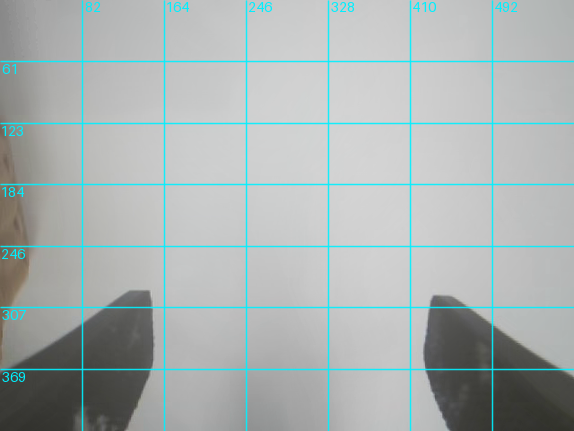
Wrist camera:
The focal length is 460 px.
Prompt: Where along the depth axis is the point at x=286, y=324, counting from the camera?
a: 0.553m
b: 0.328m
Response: b

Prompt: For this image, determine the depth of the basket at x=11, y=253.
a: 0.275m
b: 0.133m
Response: a

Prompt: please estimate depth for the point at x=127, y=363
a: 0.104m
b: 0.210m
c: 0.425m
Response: a

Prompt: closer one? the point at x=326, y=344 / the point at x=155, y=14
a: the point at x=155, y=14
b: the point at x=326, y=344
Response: a

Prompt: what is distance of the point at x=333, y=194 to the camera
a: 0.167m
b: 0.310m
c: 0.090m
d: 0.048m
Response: b

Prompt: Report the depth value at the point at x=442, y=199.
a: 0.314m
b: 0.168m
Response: a

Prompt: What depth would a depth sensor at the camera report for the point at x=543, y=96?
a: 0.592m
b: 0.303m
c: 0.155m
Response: b

